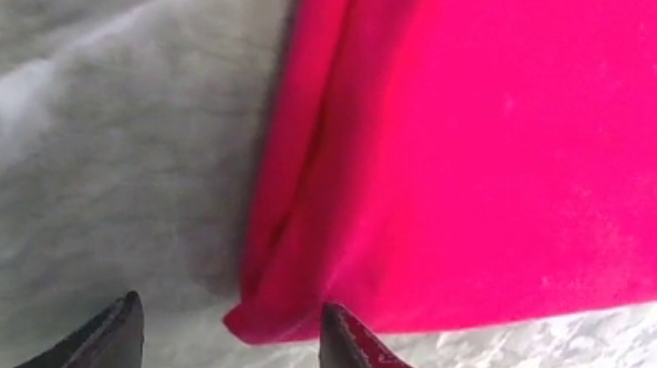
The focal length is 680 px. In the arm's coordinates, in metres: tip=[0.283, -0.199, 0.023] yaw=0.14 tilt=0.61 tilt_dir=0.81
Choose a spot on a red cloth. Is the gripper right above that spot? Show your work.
Red cloth: at (546, 105)
Spot straight below the gripper: (203, 284)
Gap right in the picture ≈ 0.090 m
Gap up in the picture ≈ 0.034 m
Picture right, in the arm's axes = (cos(yaw), sin(yaw)) = (cos(0.14), sin(0.14)) = (0.990, 0.140)
Picture up, in the arm's axes = (-sin(yaw), cos(yaw)) = (-0.140, 0.990)
Move = gap right * picture right + gap up * picture up = 0.090 * (0.990, 0.140) + 0.034 * (-0.140, 0.990) = (0.084, 0.046) m
Target = tip + move = (0.283, -0.199) + (0.084, 0.046) = (0.367, -0.153) m
Length of the move = sqrt(0.084^2 + 0.046^2) = 0.096 m
Lined up (within 0.02 m)? 0.096 >= 0.02, so no
